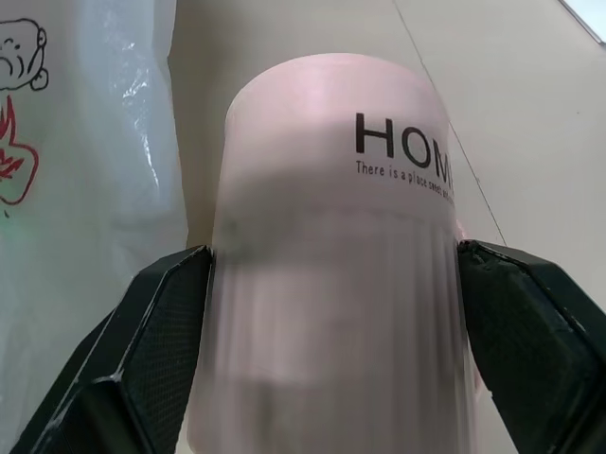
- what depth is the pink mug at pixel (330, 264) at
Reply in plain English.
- Maybe 80mm.
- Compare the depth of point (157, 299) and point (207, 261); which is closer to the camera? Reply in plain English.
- Going with point (157, 299).
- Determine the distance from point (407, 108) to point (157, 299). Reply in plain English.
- ~76mm
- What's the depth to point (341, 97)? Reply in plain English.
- Approximately 94mm.
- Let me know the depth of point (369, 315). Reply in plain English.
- It's roughly 77mm from the lens.
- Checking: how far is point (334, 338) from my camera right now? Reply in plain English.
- Its depth is about 76mm.
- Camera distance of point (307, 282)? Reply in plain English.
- Somewhere near 80mm.
